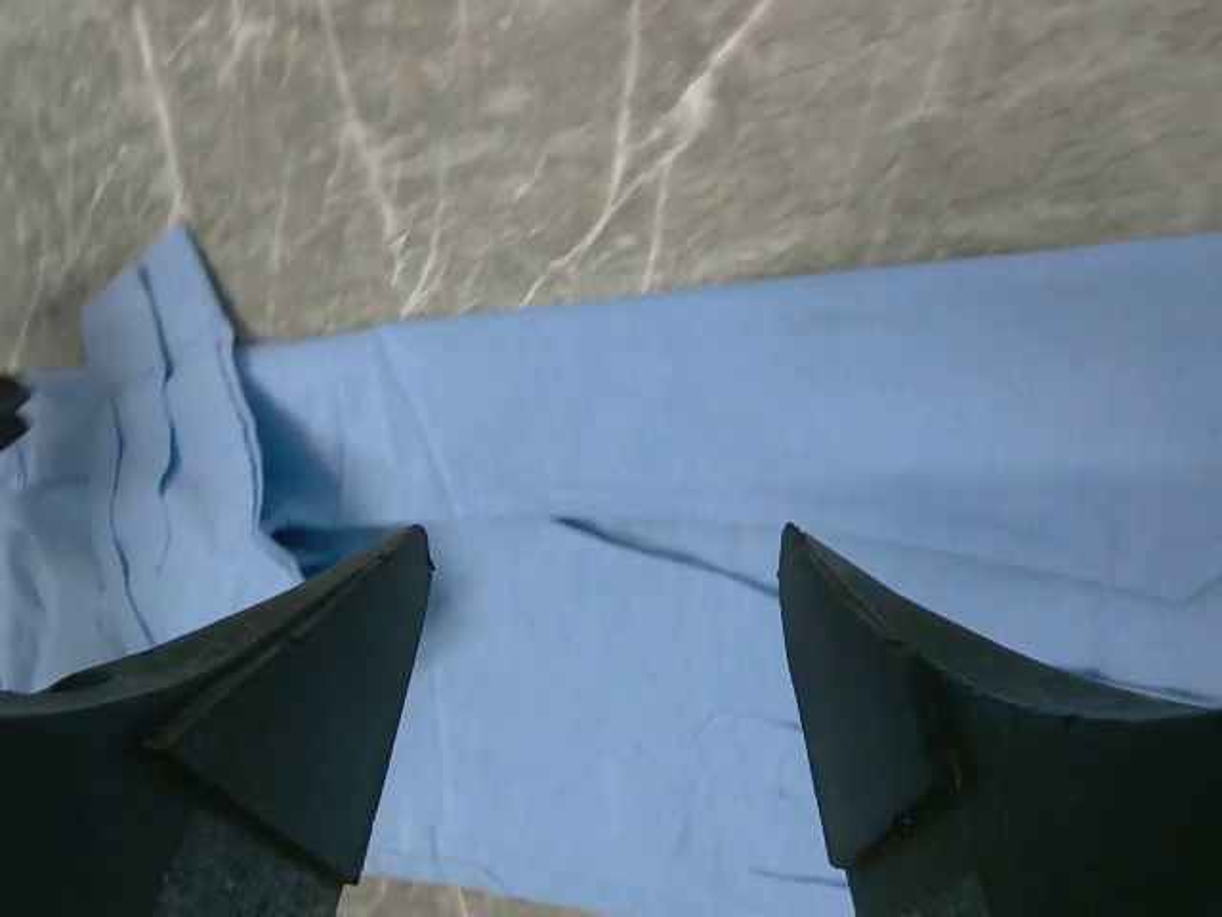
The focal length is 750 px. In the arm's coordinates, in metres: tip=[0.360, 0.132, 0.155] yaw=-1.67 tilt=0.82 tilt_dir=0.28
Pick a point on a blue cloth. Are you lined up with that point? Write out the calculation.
Blue cloth: pixel (990, 428)
Where the gripper would land if lowered vertically: (759, 459)
Gap right in the picture ≈ 0.077 m
Gap up in the picture ≈ 0.015 m
Picture right, in the arm's axes = (cos(yaw), sin(yaw)) = (cos(-1.67), sin(-1.67)) = (-0.099, -0.995)
Picture up, in the arm's axes = (-sin(yaw), cos(yaw)) = (0.995, -0.099)
Move = gap right × picture right + gap up × picture up = 0.077 × (-0.099, -0.995) + 0.015 × (0.995, -0.099) = (0.007, -0.078) m
New position = tip + move = (0.360, 0.132) + (0.007, -0.078) = (0.367, 0.054) m
Distance to move = √(0.007² + (-0.078)²) = 0.078 m
Lined up (within 0.02 m)? 0.078 ≥ 0.02, so no
